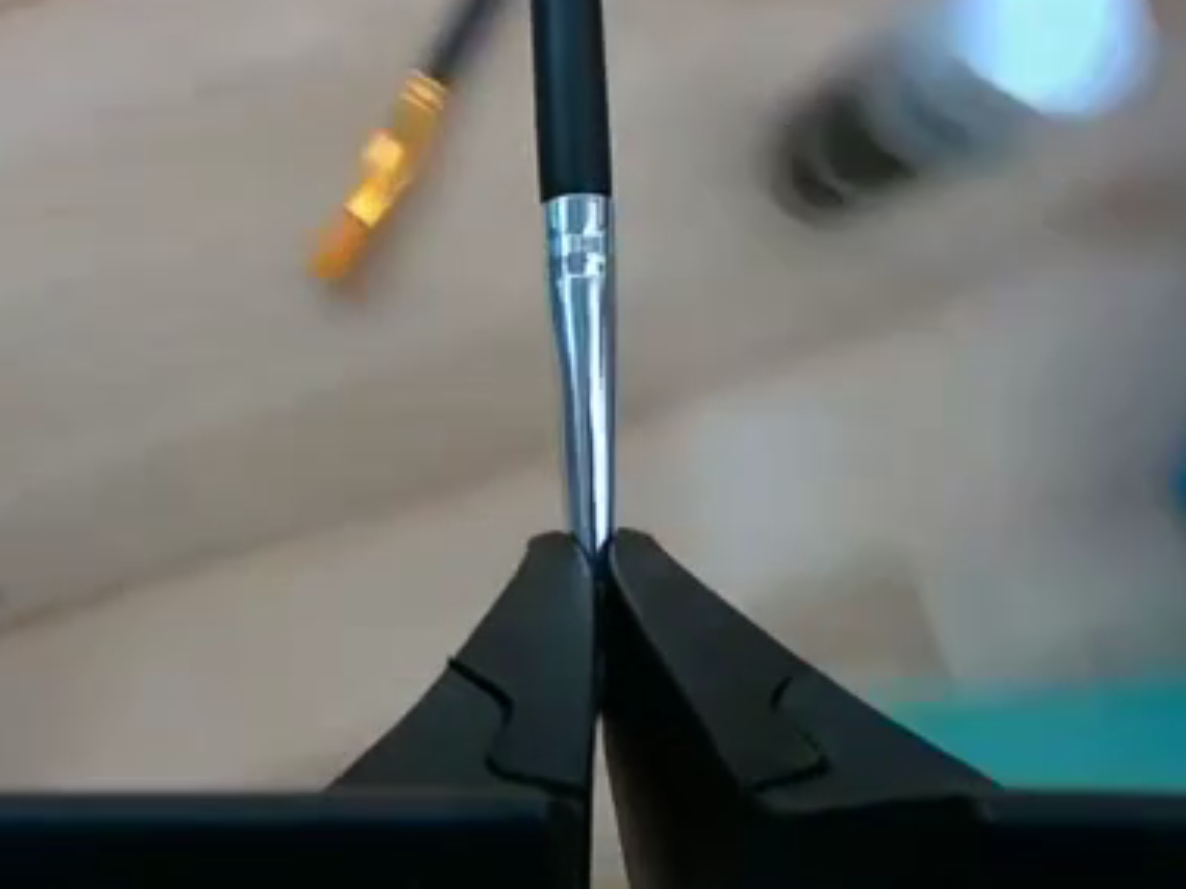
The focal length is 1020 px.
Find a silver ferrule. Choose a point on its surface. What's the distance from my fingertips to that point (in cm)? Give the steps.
Where the fingertips would meet: at (595, 577), depth ≈ 11.0 cm
Silver ferrule: at (578, 213), depth ≈ 10.2 cm
Forward = object depth − fingertip depth = 10.2 − 11.0 = -0.8 cm
Right of the fingertips ≈ -0.2 cm
Down from the fingertips ≈ -3.8 cm
Straight-line distance = √(forward² + right² + down²) = √((-0.8)² + (-0.2)² + (-3.8)²) = 3.9 cm
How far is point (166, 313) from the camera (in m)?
0.26
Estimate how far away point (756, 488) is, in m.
0.27
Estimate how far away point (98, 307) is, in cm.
25.4
